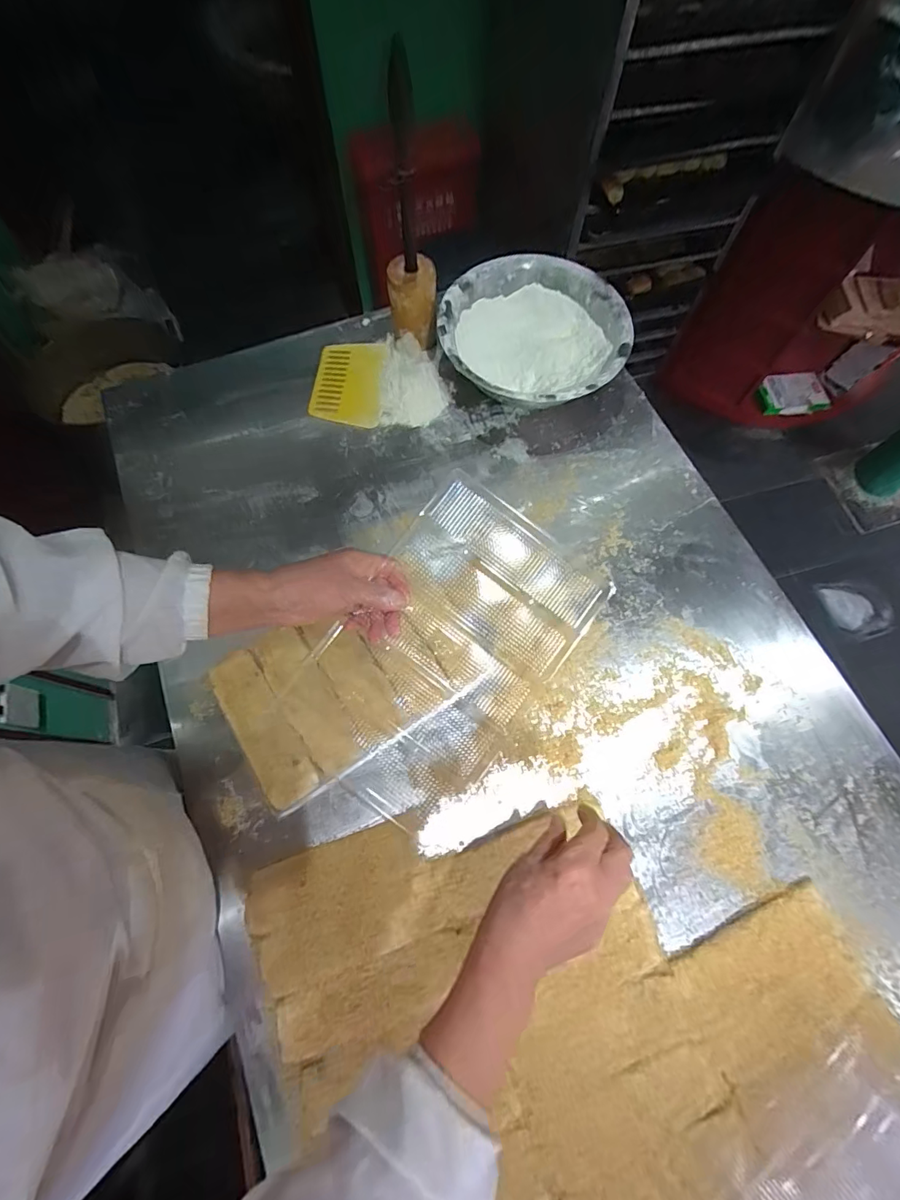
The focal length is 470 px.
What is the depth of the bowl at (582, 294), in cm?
74.6
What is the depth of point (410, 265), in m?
0.622
